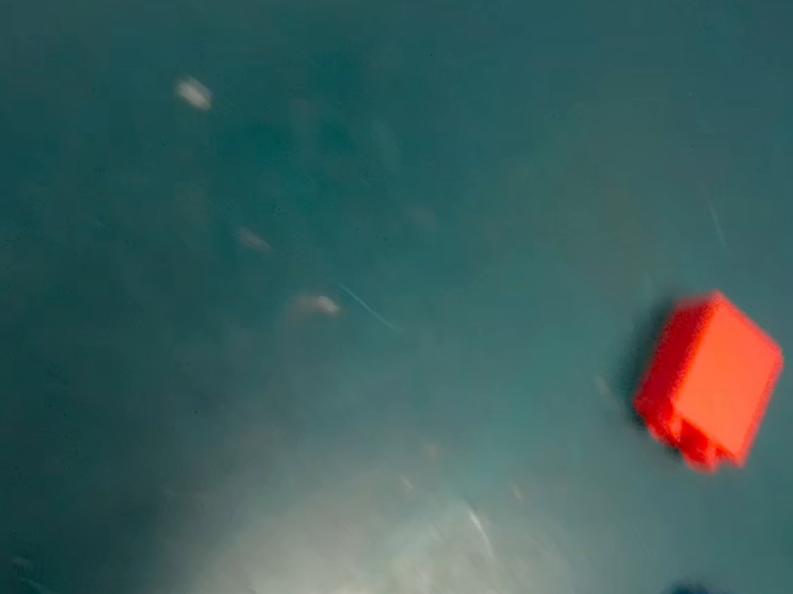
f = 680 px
If this photo were printed on thin paper and viewed from the back against a light, which side would the red lego at column 707, row 382 be on, right or left?
1: left 2: right
1
Looking at a transparency of this image from the side where it reads correctly, is the red lego at column 707, row 382 to the right or left?
1: left 2: right
2
